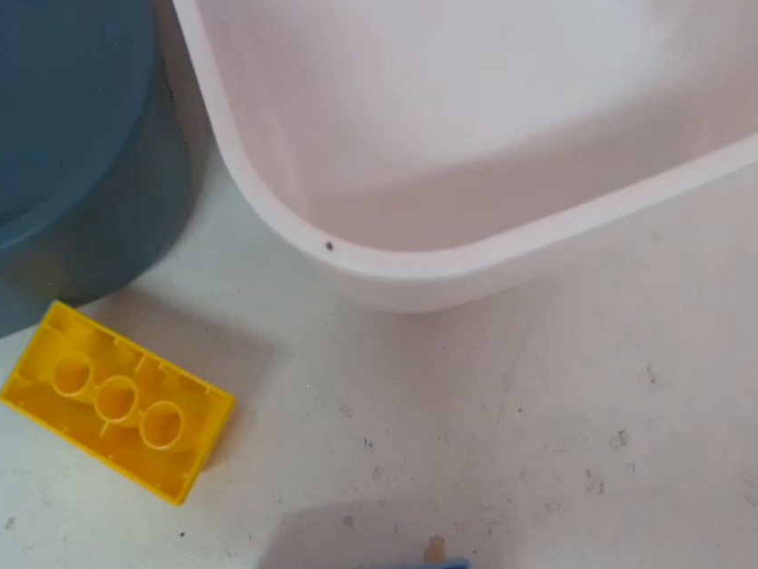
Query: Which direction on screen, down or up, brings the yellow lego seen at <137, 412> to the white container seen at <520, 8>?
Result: up
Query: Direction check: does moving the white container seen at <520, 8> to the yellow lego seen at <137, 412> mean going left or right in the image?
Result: left
